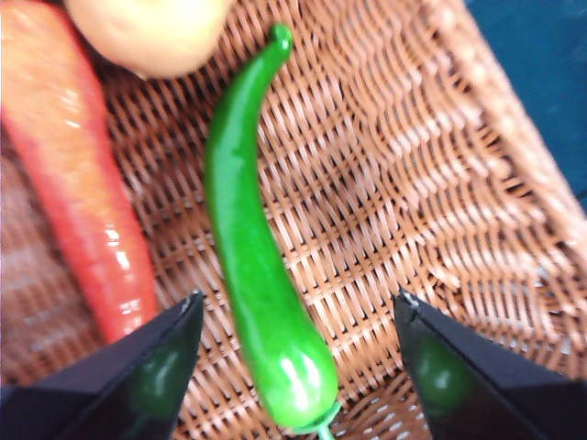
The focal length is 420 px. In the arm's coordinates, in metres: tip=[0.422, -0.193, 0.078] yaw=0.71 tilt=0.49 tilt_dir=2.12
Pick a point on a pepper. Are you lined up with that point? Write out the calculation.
Pepper: at (252, 266)
Spot straight below the gripper: (295, 300)
Gap right in the picture ≈ -0.017 m
Gap up in the picture ≈ 0.013 m
Picture right, in the arm's axes = (cos(yaw), sin(yaw)) = (cos(0.71), sin(0.71)) = (0.758, 0.652)
Picture up, in the arm's axes = (-sin(yaw), cos(yaw)) = (-0.652, 0.758)
Move = gap right × picture right + gap up × picture up = -0.017 × (0.758, 0.652) + 0.013 × (-0.652, 0.758) = (-0.021, -0.001) m
Target = tip + move = (0.422, -0.193) + (-0.021, -0.001) = (0.401, -0.194) m
Length of the move = √((-0.021)² + (-0.001)²) = 0.021 m
Lined up (within 0.02 m)? 0.021 ≥ 0.02, so no
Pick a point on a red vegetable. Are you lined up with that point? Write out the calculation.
Red vegetable: at (78, 183)
Spot straight below the gripper: (295, 300)
Gap right in the picture ≈ -0.079 m
Gap up in the picture ≈ 0.043 m
Picture right, in the arm's axes = (cos(yaw), sin(yaw)) = (cos(0.71), sin(0.71)) = (0.758, 0.652)
Picture up, in the arm's axes = (-sin(yaw), cos(yaw)) = (-0.652, 0.758)
Move = gap right × picture right + gap up × picture up = -0.079 × (0.758, 0.652) + 0.043 × (-0.652, 0.758) = (-0.088, -0.019) m
Target = tip + move = (0.422, -0.193) + (-0.088, -0.019) = (0.334, -0.212) m
Length of the move = √((-0.088)² + (-0.019)²) = 0.090 m
Lined up (within 0.02 m)? 0.090 ≥ 0.02, so no
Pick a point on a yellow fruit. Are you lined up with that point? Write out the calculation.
Yellow fruit: at (151, 31)
Spot straight below the gripper: (295, 300)
Gap right in the picture ≈ -0.053 m
Gap up in the picture ≈ 0.097 m
Picture right, in the arm's axes = (cos(yaw), sin(yaw)) = (cos(0.71), sin(0.71)) = (0.758, 0.652)
Picture up, in the arm's axes = (-sin(yaw), cos(yaw)) = (-0.652, 0.758)
Move = gap right × picture right + gap up × picture up = -0.053 × (0.758, 0.652) + 0.097 × (-0.652, 0.758) = (-0.103, 0.039) m
Target = tip + move = (0.422, -0.193) + (-0.103, 0.039) = (0.319, -0.154) m
Length of the move = √((-0.103)² + 0.039²) = 0.110 m
Lined up (within 0.02 m)? 0.110 ≥ 0.02, so no
